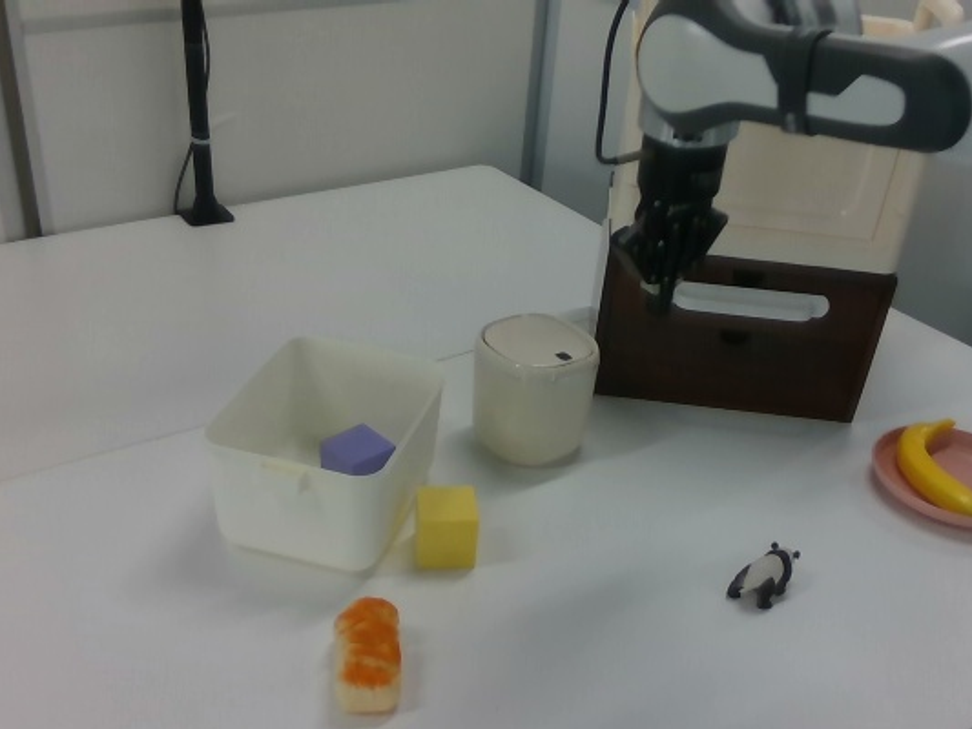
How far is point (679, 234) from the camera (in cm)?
100.2
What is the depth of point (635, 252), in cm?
99.0
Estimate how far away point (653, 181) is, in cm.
96.4
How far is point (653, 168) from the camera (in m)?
0.959
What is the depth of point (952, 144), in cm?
67.6
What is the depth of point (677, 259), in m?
1.033
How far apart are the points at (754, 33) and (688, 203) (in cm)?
23.8
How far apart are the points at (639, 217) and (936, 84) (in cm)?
35.9
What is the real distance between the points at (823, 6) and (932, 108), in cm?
17.9
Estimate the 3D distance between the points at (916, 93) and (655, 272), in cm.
38.3
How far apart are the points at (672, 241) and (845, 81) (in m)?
0.319
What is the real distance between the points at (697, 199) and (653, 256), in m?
0.078
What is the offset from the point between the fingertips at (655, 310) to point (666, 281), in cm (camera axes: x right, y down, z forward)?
0.8, -2.5, -2.0
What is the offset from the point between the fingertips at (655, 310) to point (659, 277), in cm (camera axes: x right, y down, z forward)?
-0.2, -2.5, -4.3
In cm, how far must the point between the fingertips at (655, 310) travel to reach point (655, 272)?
5.3
